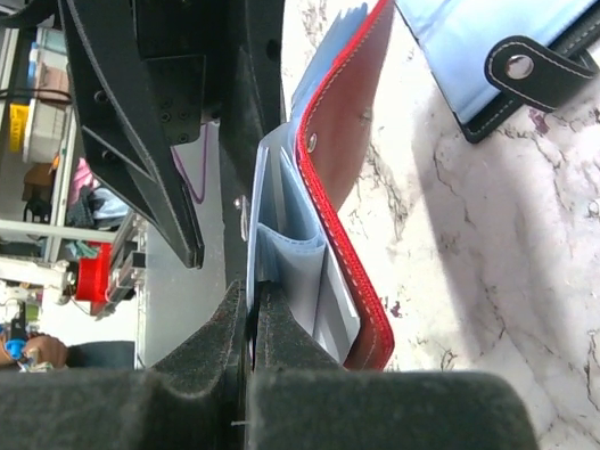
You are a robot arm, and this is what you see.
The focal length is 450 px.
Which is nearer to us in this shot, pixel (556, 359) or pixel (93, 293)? Pixel (556, 359).
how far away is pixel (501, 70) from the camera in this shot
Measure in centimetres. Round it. 18cm.
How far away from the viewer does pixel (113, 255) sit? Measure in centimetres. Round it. 105cm.
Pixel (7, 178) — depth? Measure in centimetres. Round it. 215cm.
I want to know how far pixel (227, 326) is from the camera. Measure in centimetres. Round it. 10cm.
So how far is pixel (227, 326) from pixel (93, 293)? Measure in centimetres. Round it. 108cm.
